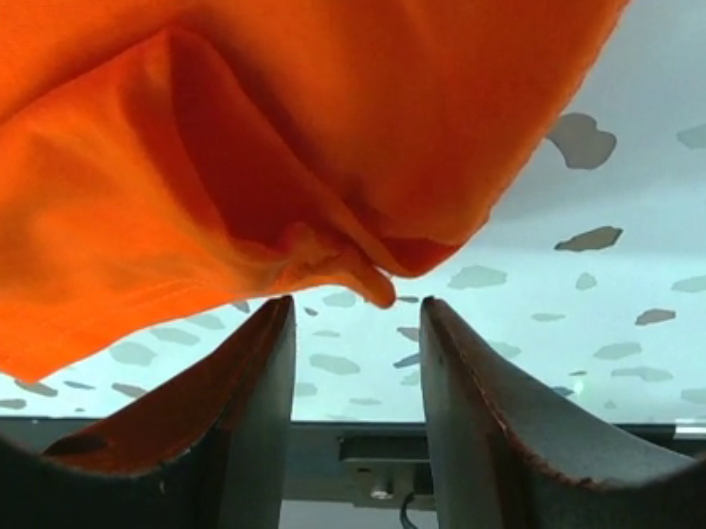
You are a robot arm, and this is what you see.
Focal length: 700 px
Distance, point x=678, y=360 to point x=348, y=390? Measure in mm.
Answer: 111 mm
Say how far point x=460, y=105 is from point x=264, y=517. Measure in mm.
Answer: 73 mm
what is distance of point x=460, y=105 to the camera
Measure in mm.
Answer: 119 mm
Depth estimate for point x=264, y=517, please. Measure in mm.
Answer: 105 mm
